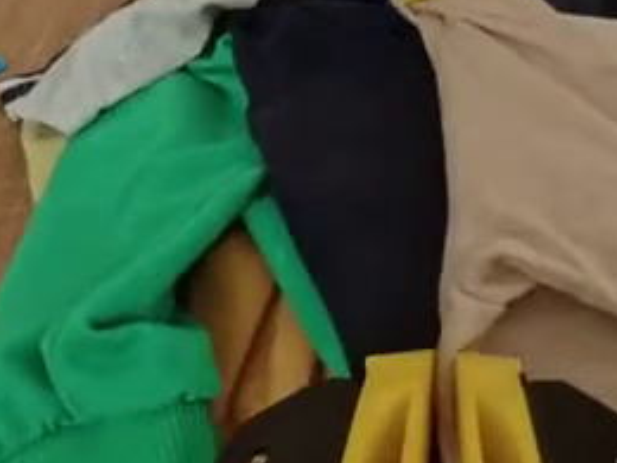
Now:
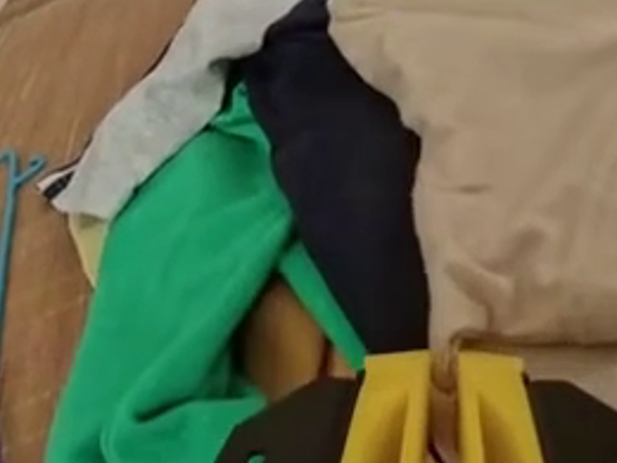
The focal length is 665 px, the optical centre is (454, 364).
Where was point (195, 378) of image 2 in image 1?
[147, 302]
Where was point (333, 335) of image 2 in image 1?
[286, 287]
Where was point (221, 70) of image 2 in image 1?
[210, 16]
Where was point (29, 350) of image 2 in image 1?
out of view
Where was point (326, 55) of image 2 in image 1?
[321, 27]
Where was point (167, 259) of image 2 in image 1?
[125, 185]
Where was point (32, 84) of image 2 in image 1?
out of view
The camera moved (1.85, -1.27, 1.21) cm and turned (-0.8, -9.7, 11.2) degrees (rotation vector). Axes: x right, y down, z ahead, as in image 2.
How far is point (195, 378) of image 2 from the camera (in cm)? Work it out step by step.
Same point in image 1: (147, 302)
Lens distortion: too large to triangulate
Depth ≈ 20.6 cm
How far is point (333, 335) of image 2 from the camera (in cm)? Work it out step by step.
Same point in image 1: (286, 287)
Lens distortion: small
With the camera's turn undone = (286, 287) rotated by (0.8, 9.7, -11.2) degrees = (389, 302)
Shift in x = 389 - 333 = 56 px
Pixels from centre = 389 - 454 = -65 px
Depth = (focal length · move right - pixels from centre · move ahead) / shift = (665 · 1.85 - (-65) · 1.21) / 56 = (1230.25 - (-78.65)) / 56 = 1308.9 / 56 = 23.4 cm
